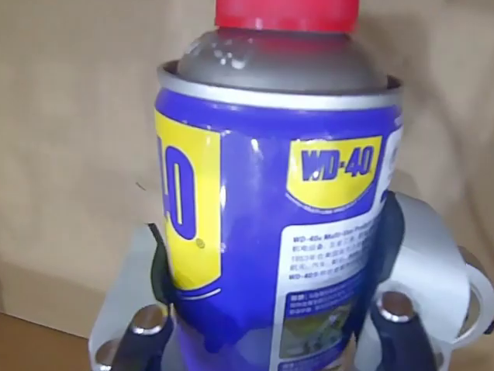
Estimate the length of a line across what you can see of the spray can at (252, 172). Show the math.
Real size ≈ 5.2 cm
Edge pixels: (162, 177), (393, 165)
Size in the image = √((393 − 162)² + (177 − 165)²) = 231 px
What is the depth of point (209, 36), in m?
0.08
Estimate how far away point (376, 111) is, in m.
0.07
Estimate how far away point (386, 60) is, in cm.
11.9
